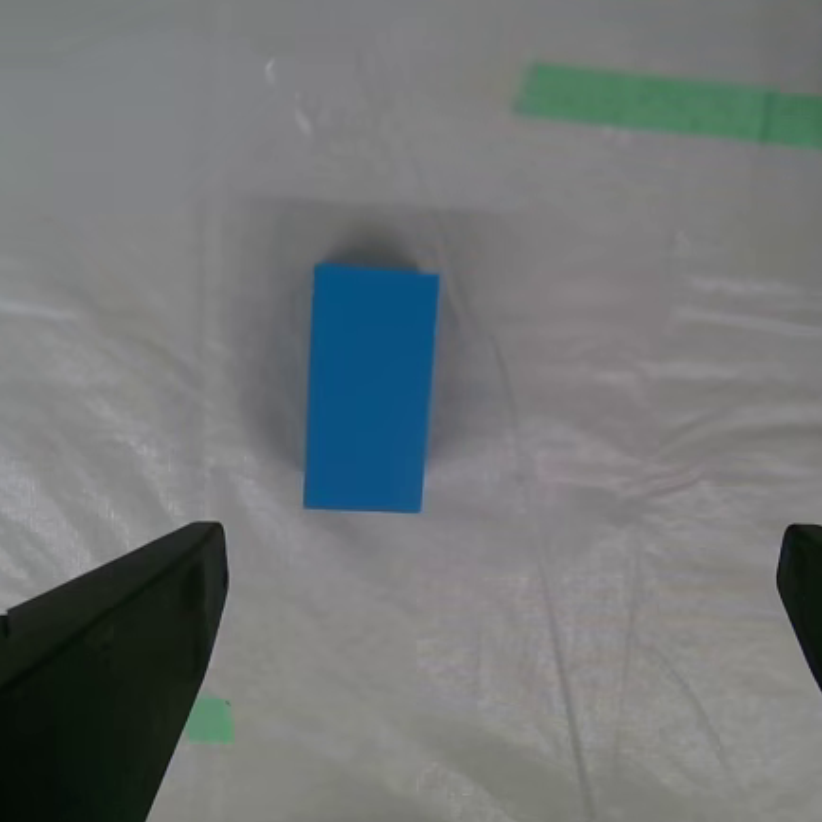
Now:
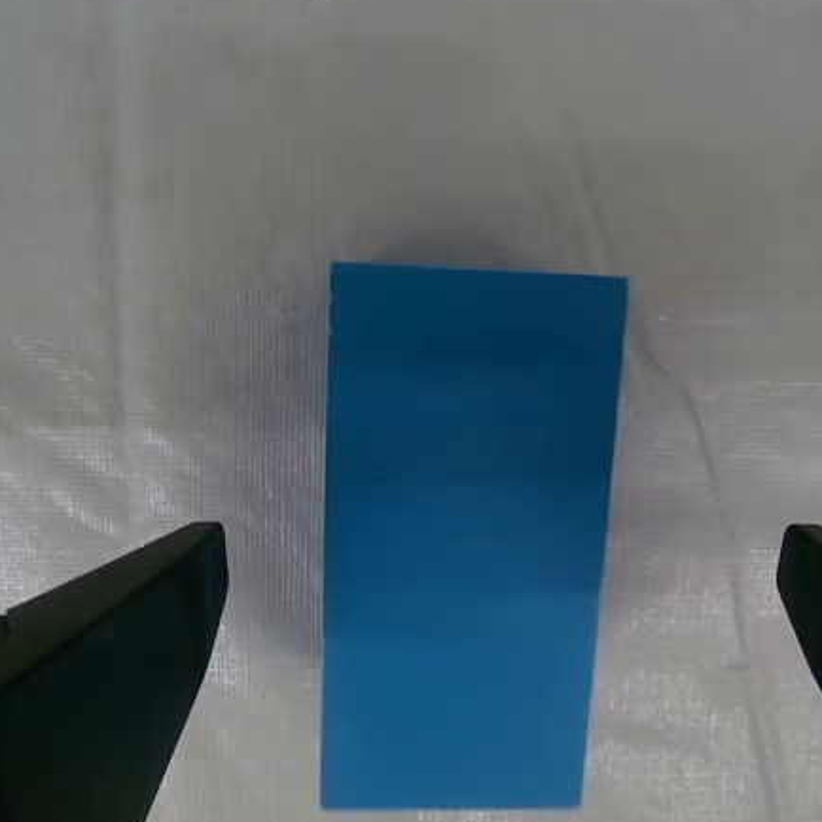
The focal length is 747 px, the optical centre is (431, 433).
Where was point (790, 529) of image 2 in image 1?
on the gripper
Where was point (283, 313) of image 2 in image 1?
[289, 283]
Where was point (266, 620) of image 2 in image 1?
[275, 440]
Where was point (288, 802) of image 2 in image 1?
[283, 543]
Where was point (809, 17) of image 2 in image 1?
[547, 149]
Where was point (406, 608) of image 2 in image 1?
[346, 415]
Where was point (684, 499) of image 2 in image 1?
[491, 385]
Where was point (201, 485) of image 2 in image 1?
[245, 369]
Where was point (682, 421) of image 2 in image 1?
[489, 344]
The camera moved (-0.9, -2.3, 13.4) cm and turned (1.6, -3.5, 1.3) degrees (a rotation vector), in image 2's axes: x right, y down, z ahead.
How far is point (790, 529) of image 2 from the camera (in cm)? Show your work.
Same point in image 1: it moves with the camera, so can't triangulate
Depth by eye ≈ 10.5 cm
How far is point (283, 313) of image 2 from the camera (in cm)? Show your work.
Same point in image 1: (289, 283)
Lens distortion: small
With the camera's turn undone = (289, 283) rotated by (-1.6, 3.5, -1.3) degrees = (333, 309)
Shift in x = 333 - 283 = 50 px
Pixels from centre = 333 - 431 = -98 px
Depth = (focal length × move right - pixels from centre × move ahead) / shift = (747 × (-0.9) - (-98) × 13.4) / 50 = (-672.3 - (-1313.2)) / 50 = 640.9 / 50 = 12.8 cm
